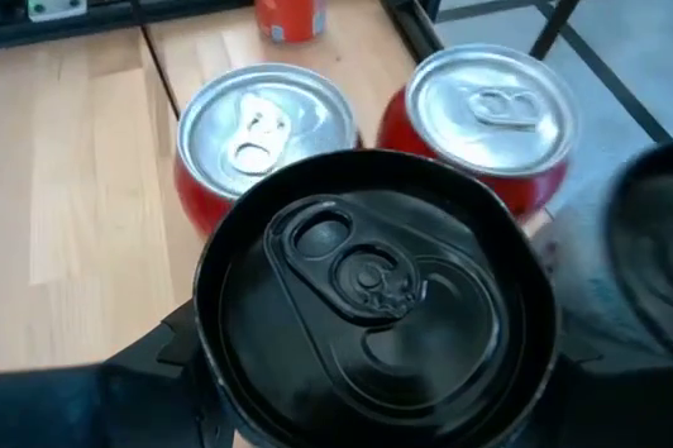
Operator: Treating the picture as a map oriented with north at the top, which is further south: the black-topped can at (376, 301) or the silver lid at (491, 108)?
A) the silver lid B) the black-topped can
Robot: B
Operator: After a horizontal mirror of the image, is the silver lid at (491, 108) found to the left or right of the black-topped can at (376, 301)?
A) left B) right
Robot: A
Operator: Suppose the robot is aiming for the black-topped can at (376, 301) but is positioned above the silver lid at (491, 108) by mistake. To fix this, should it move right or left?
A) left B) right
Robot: A
